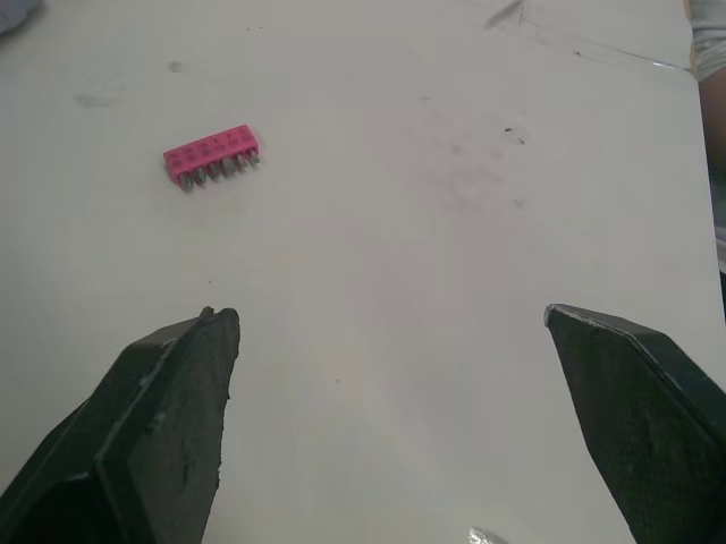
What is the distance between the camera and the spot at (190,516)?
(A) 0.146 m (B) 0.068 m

B

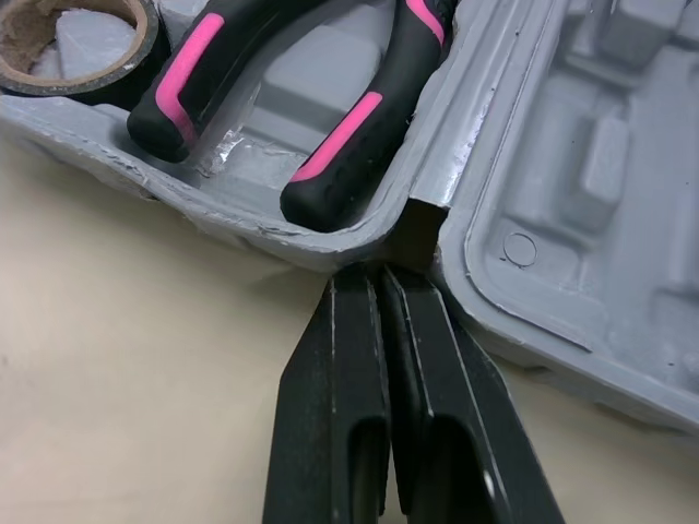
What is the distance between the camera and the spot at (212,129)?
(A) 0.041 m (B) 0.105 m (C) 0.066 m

B

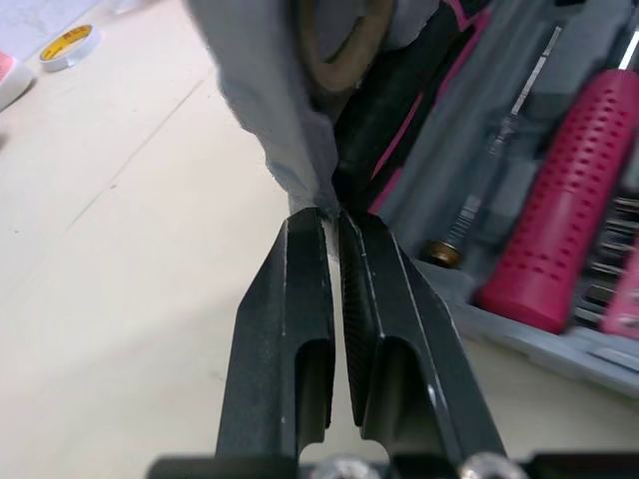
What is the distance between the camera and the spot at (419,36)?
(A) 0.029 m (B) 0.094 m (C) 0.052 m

B

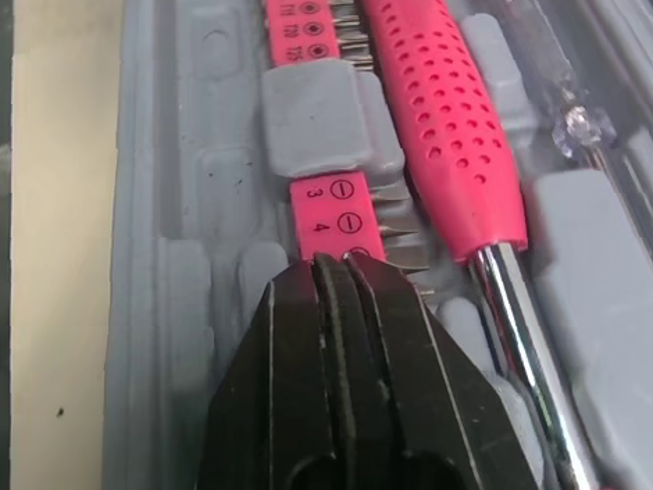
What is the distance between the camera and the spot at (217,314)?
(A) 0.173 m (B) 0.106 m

B

